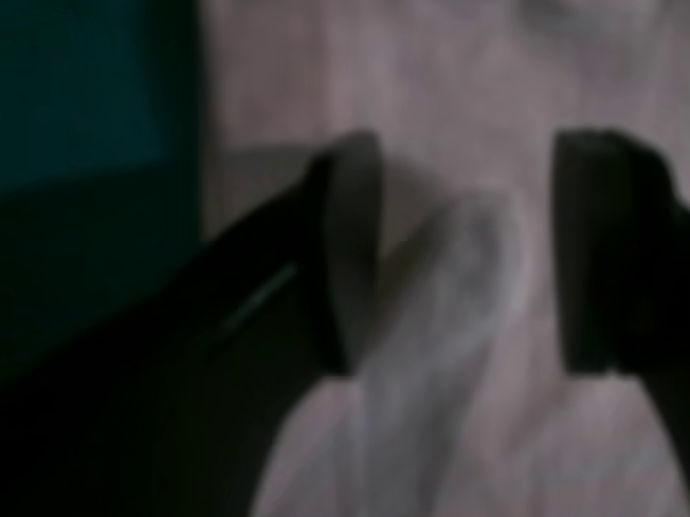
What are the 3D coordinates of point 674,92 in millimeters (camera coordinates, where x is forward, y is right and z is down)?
(125, 80, -41)

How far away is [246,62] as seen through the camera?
0.400 feet

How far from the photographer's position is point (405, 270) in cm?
13.1

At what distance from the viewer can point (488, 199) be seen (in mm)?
128

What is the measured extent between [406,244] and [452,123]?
29mm

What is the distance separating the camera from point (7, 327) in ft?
0.43

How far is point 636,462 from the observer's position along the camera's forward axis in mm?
142

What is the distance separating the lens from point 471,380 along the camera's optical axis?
13.7 cm

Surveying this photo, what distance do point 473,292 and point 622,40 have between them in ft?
0.23

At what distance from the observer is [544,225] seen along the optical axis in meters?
0.13

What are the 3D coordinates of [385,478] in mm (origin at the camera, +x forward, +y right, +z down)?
(141, 10, 52)

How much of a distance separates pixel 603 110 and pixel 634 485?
10.0 centimetres

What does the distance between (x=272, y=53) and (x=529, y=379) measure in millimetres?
95

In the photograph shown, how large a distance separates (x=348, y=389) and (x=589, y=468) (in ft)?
0.22

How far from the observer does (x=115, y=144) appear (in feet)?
0.41

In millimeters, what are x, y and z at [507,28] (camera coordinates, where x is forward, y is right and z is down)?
(121, 36, -52)

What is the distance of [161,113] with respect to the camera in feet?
0.41

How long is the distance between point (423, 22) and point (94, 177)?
0.07 metres
